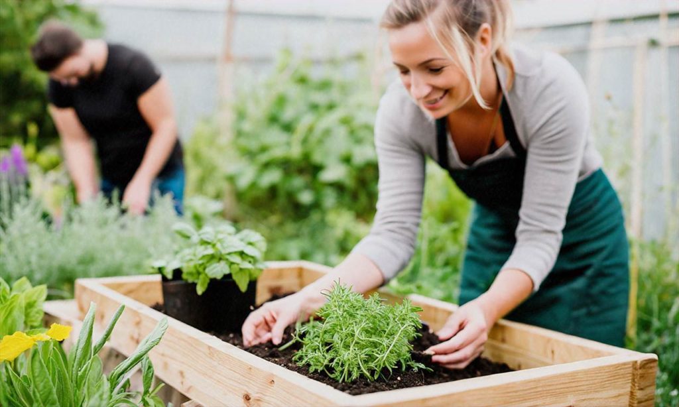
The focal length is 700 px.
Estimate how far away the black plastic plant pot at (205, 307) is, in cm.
190.9
